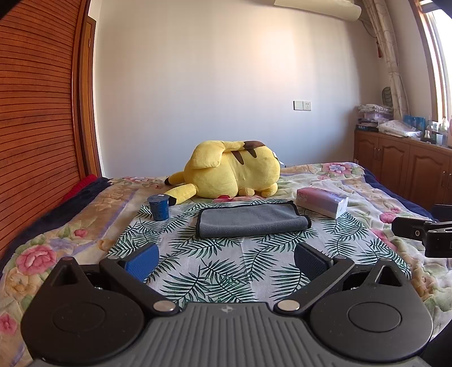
- For this image, determine the depth of the tissue box.
- ~561 millimeters
- For this image, determine the depth of the grey towel.
- ~561 millimeters
- For this image, determine the depth of the small blue cup.
- ~580 millimeters
- For this image, determine the depth of the yellow plush toy.
- ~774 millimeters
- Tell me how long the small blue cup is, end to end.
- ~78 millimeters
